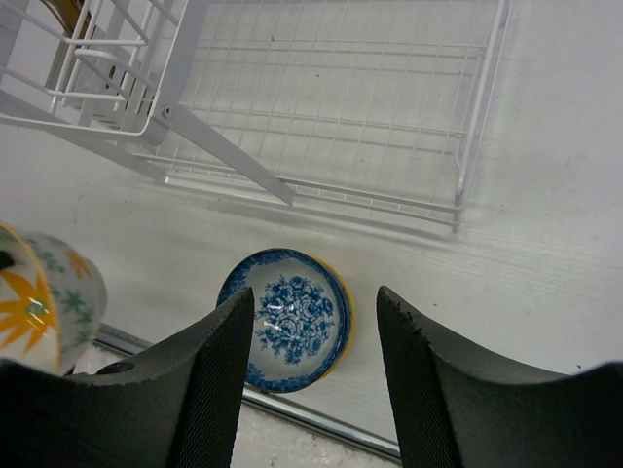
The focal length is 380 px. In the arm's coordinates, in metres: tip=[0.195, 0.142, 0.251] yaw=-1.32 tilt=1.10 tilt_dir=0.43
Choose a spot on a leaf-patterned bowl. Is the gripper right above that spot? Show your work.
Leaf-patterned bowl: at (304, 306)
Where the gripper would land: (398, 302)
Gap right in the image ≈ -0.082 m
Gap up in the image ≈ -0.004 m
Image right, in the arm's axes = (cos(yaw), sin(yaw)) = (cos(-1.32), sin(-1.32)) = (0.248, -0.969)
Image up, in the arm's axes = (-sin(yaw), cos(yaw)) = (0.969, 0.248)
Move = gap right * image right + gap up * image up = -0.082 * (0.248, -0.969) + (-0.004) * (0.969, 0.248) = (-0.024, 0.078) m
Target = tip + move = (0.195, 0.142) + (-0.024, 0.078) = (0.171, 0.220) m
Distance to move = sqrt((-0.024)^2 + 0.078^2) = 0.082 m
Lined up (within 0.02 m)? 0.082 >= 0.02, so no
